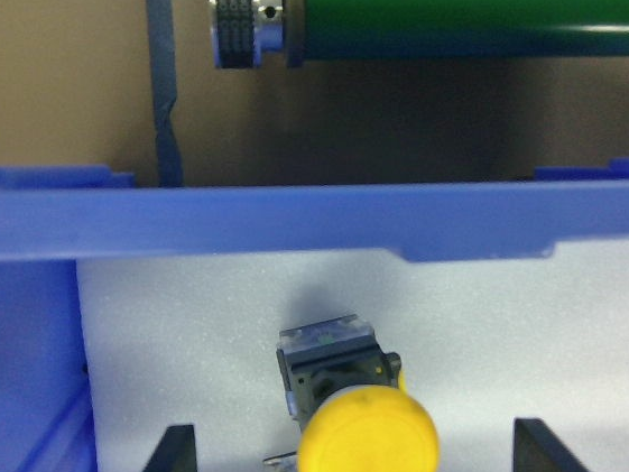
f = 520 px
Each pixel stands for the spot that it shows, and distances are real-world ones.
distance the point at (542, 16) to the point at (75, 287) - 7.4 inches
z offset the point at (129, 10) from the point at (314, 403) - 1.6 inches
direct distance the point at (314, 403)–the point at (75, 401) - 3.7 inches
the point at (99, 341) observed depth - 7.9 inches
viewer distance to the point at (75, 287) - 7.8 inches
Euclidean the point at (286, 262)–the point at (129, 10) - 4.7 inches
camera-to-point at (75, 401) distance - 7.7 inches
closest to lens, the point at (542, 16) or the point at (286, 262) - the point at (542, 16)
